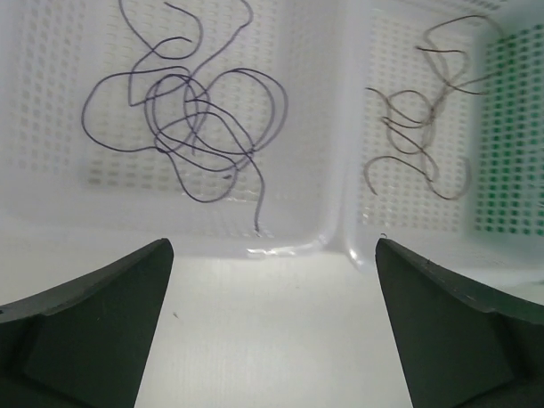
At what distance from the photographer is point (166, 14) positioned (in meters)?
0.356

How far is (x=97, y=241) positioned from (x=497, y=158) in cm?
47.4

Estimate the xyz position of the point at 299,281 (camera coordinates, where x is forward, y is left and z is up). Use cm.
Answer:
(39.7, -2.9, -8.9)

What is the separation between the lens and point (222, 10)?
371 millimetres

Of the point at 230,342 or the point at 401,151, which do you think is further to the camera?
the point at 401,151

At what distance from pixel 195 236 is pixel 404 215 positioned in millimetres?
277

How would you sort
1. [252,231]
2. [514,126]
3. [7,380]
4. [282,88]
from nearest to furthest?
1. [7,380]
2. [252,231]
3. [282,88]
4. [514,126]

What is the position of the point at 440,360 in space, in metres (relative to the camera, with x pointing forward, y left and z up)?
(0.090, -0.044, -0.041)

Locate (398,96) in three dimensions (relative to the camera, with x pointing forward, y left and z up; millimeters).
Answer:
(429, -155, 133)

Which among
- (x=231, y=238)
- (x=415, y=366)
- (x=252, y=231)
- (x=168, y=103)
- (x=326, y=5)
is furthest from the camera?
(x=168, y=103)

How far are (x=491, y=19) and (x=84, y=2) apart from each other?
47.0 cm

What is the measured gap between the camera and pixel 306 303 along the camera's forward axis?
1.310 feet

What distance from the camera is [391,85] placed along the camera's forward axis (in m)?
0.427

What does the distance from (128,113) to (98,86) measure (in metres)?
0.037

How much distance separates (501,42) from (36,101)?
1.700 feet

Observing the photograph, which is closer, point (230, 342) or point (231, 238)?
point (231, 238)

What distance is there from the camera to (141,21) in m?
0.350

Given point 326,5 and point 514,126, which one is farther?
point 514,126

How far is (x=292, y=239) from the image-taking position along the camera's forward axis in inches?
11.36

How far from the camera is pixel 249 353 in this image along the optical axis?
37.9 centimetres

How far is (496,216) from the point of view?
0.426 metres

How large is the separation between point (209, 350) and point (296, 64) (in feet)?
1.039

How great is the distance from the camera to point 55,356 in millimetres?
72
